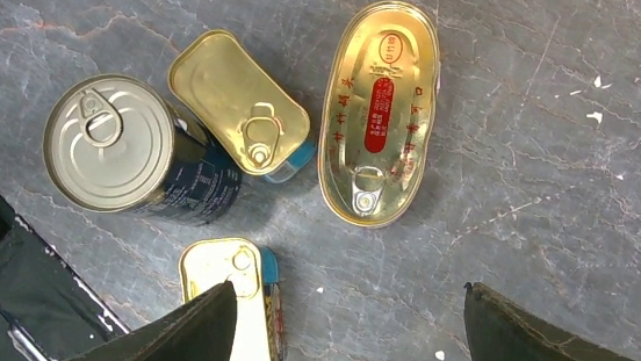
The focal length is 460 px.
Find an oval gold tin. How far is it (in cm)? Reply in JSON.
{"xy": [381, 94], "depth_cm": 29.5}
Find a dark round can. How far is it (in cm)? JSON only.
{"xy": [123, 151], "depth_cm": 24.1}
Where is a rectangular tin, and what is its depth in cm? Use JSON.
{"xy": [213, 261], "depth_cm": 29.1}
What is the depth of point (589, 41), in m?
0.323
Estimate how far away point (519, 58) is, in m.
0.327
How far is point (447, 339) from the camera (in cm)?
32.5
